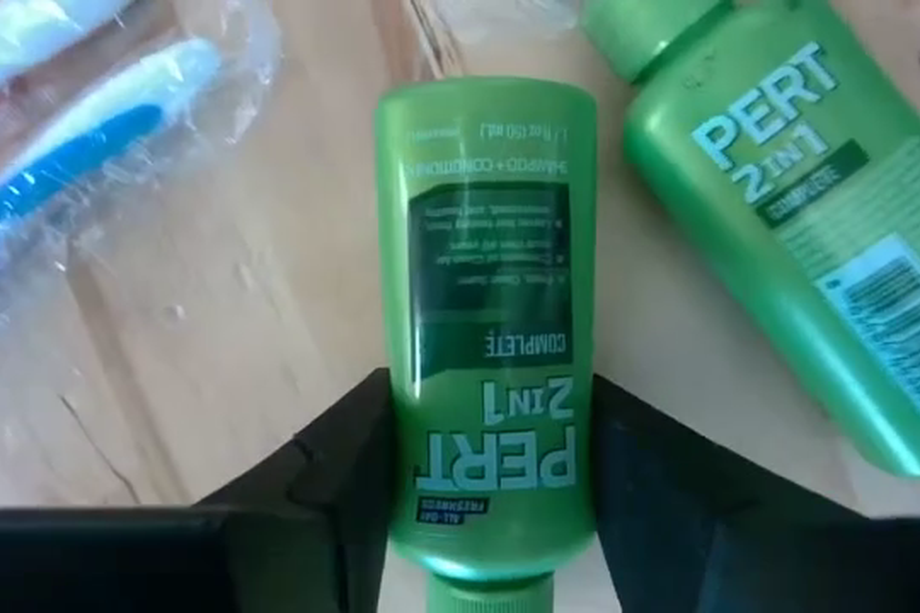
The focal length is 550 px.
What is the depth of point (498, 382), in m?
0.08
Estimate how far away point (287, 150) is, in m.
0.10
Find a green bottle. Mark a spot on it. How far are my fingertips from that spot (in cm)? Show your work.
Where the fingertips would meet: at (487, 407), depth ≈ 11.0 cm
Green bottle: at (488, 307), depth ≈ 8.3 cm
Forward = object depth − fingertip depth = 8.3 − 11.0 = -2.7 cm
Right of the fingertips ≈ -0.2 cm
Down from the fingertips ≈ -2.0 cm
Straight-line distance = √(forward² + right² + down²) = √((-2.7)² + (-0.2)² + (-2.0)²) = 3.4 cm
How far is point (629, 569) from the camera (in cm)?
7.8
